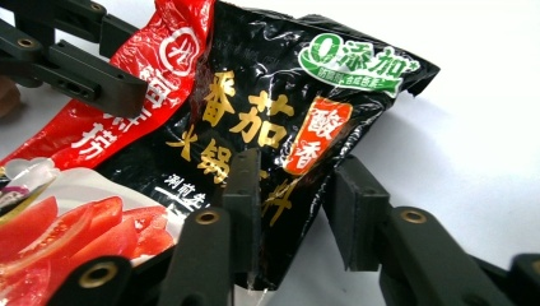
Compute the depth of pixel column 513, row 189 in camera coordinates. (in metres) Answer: ~0.111 metres
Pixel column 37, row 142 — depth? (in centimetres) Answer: ~13.5 centimetres
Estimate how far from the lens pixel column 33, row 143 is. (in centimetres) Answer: ~13.5 centimetres
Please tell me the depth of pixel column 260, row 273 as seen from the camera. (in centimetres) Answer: ~7.7 centimetres
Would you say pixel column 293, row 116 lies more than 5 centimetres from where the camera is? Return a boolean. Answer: true
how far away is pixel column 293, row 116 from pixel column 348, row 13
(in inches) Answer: ~4.5 inches
